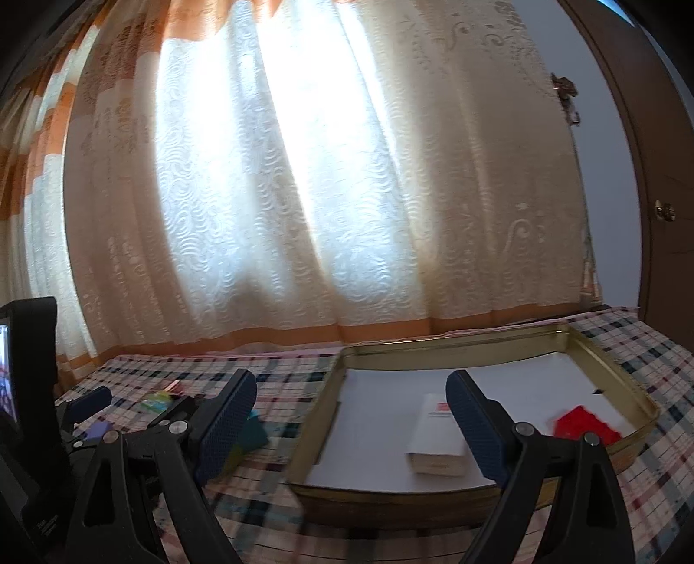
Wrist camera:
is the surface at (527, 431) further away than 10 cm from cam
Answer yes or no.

no

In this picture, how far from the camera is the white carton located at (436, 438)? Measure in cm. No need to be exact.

17 cm

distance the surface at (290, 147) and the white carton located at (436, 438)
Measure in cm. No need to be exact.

40 cm

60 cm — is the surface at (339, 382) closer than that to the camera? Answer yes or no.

yes

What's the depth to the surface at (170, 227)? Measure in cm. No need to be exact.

38 cm

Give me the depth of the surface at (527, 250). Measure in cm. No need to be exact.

35 cm

